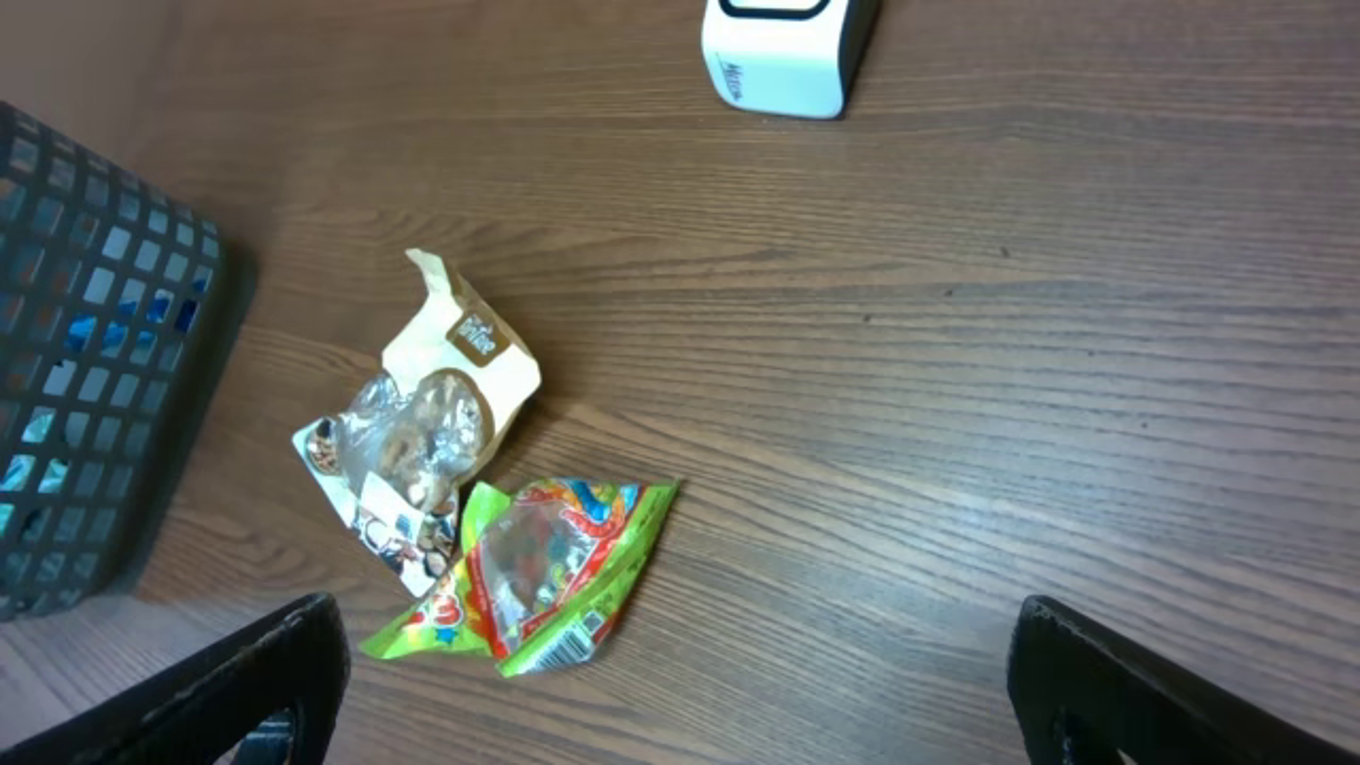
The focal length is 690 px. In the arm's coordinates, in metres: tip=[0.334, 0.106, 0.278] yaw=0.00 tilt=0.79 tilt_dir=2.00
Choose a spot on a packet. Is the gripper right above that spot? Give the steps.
Packet: at (521, 606)
Spot straight below the gripper: (892, 593)
Offset right in the image ≈ -0.193 m
Offset up in the image ≈ -0.010 m
Image right, in the arm's axes = (cos(yaw), sin(yaw)) = (cos(0.00), sin(0.00)) = (1.000, 0.000)
Image up, in the arm's axes = (-sin(yaw), cos(yaw)) = (0.000, 1.000)
Move = offset right × image right + offset up × image up = -0.193 × (1.000, 0.000) + (-0.010) × (0.000, 1.000) = (-0.193, -0.010) m
Target = tip + move = (0.334, 0.106) + (-0.193, -0.010) = (0.141, 0.096) m
Length of the move = √((-0.193)² + (-0.010)²) = 0.193 m
Lined up (within 0.02 m)? 0.193 ≥ 0.02, so no
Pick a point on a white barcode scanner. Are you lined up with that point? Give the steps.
White barcode scanner: at (780, 43)
Spot straight below the gripper: (892, 593)
Offset right in the image ≈ -0.033 m
Offset up in the image ≈ 0.303 m
Image right, in the arm's axes = (cos(yaw), sin(yaw)) = (cos(0.00), sin(0.00)) = (1.000, 0.000)
Image up, in the arm's axes = (-sin(yaw), cos(yaw)) = (0.000, 1.000)
Move = offset right × image right + offset up × image up = -0.033 × (1.000, 0.000) + 0.303 × (0.000, 1.000) = (-0.033, 0.303) m
Target = tip + move = (0.334, 0.106) + (-0.033, 0.303) = (0.301, 0.409) m
Length of the move = √((-0.033)² + 0.303²) = 0.305 m
Lined up (within 0.02 m)? 0.305 ≥ 0.02, so no
